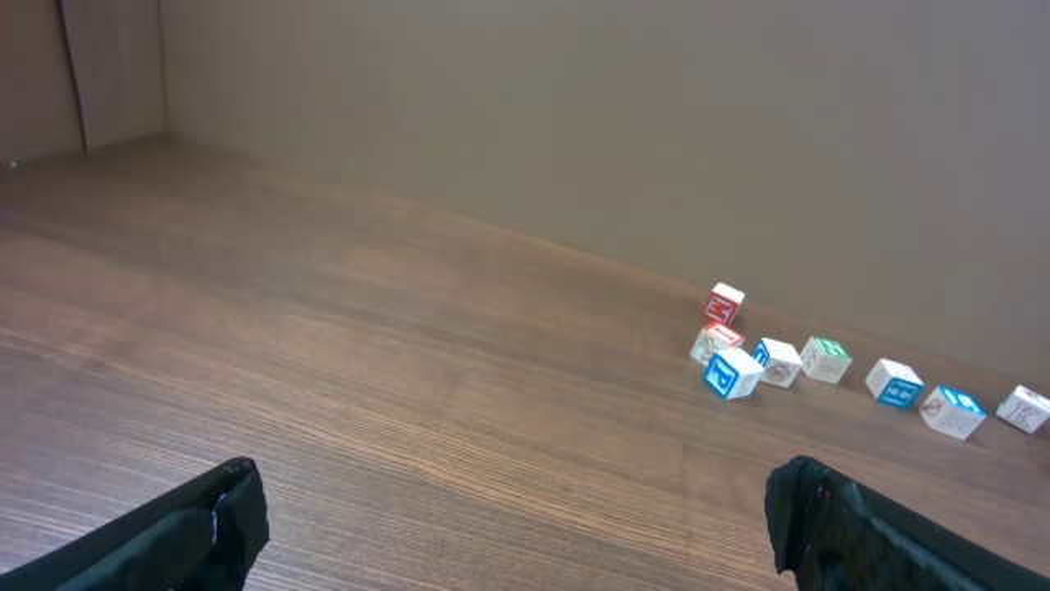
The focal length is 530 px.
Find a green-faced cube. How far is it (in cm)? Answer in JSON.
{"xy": [826, 358], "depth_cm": 49.6}
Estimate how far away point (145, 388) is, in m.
0.311
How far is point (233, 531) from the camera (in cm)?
8.5
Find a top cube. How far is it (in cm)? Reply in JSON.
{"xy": [727, 297], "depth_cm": 54.7}
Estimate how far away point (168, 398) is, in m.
0.310
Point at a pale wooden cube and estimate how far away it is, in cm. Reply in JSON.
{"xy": [954, 412], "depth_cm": 46.8}
